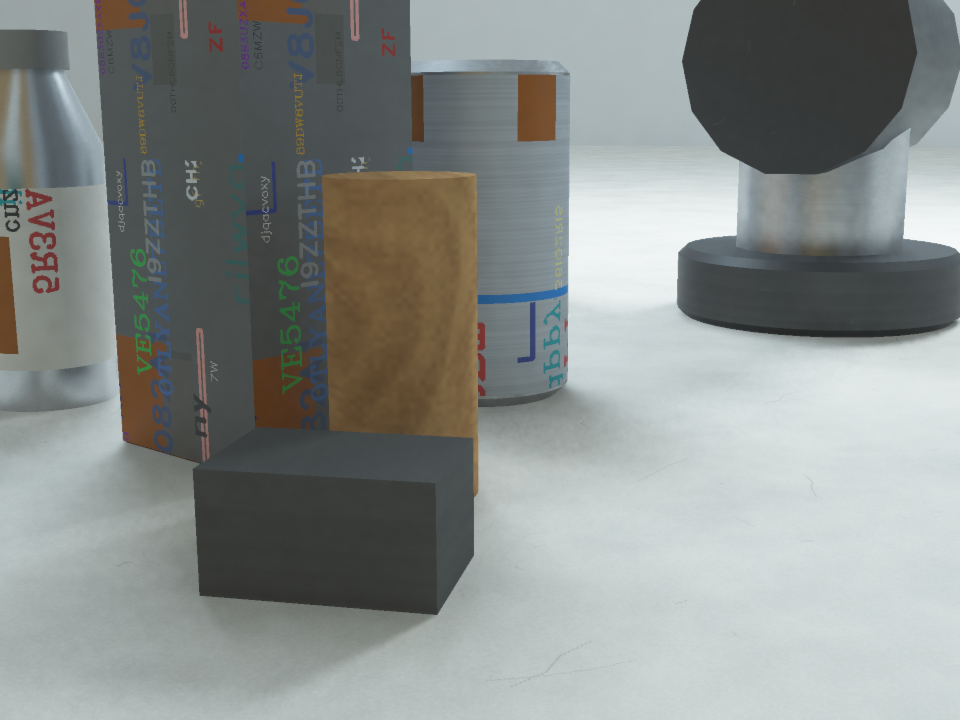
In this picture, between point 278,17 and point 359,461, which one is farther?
point 278,17

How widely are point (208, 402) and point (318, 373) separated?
0.034 m

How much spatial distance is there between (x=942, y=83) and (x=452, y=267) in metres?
0.389

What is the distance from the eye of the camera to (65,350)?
0.445m

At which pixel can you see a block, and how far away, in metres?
(336, 519), 0.266 metres

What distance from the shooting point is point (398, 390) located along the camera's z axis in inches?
12.80

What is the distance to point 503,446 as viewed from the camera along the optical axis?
0.397 metres

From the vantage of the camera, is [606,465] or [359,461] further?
[606,465]

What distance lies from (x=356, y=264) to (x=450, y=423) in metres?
0.049

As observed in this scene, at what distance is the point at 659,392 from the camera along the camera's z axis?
0.470 meters

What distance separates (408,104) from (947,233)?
772 mm

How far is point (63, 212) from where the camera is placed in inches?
17.20

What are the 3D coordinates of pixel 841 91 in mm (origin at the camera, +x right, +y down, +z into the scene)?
(163, -121, 561)

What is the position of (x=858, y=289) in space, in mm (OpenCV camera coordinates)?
(173, -32, 570)

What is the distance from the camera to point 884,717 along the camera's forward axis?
0.722 feet

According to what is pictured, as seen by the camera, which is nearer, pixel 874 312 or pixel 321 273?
pixel 321 273

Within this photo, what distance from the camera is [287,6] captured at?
0.347m

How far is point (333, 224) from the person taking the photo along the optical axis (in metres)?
0.325
